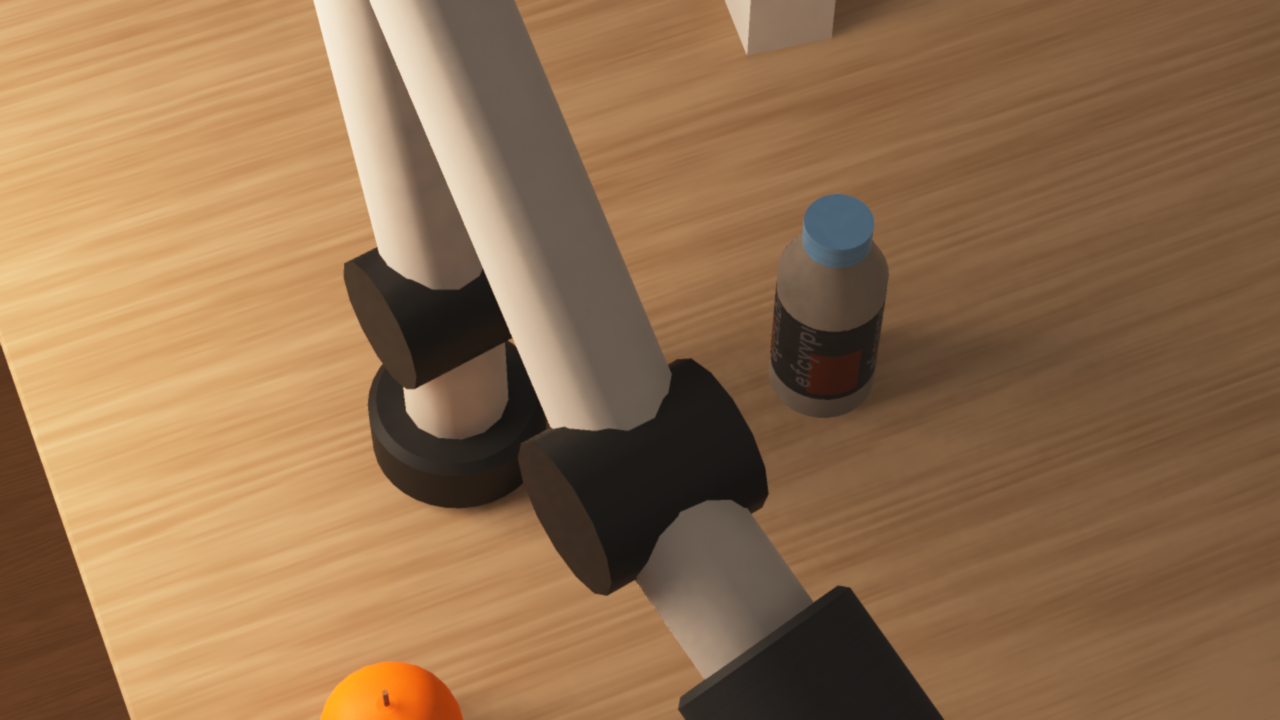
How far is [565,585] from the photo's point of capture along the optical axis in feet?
3.712

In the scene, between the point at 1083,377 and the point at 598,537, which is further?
the point at 1083,377

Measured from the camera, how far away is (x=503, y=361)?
111.5 cm

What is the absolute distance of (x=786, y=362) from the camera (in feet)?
3.808

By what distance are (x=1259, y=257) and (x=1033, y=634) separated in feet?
0.789

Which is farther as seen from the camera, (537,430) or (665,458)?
(537,430)

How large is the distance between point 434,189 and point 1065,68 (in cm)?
42.0

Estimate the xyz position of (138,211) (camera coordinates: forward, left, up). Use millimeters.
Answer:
(1247, 242, 72)

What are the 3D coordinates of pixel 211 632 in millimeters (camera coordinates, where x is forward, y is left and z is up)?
(1117, 185, -118)

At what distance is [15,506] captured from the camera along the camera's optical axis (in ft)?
6.665

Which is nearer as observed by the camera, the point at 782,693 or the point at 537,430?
the point at 782,693

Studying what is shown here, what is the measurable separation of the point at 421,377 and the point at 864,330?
0.664 feet

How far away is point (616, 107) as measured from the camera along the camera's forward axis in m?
1.287

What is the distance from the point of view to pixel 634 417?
0.878 meters

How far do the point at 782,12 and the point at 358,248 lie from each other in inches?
9.58

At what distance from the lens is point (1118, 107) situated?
1290mm

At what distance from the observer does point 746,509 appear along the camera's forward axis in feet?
2.936
